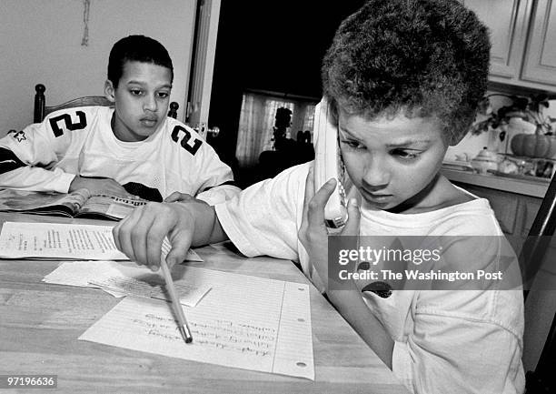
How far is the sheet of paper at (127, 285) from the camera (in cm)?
56.6
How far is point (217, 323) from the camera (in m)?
0.45
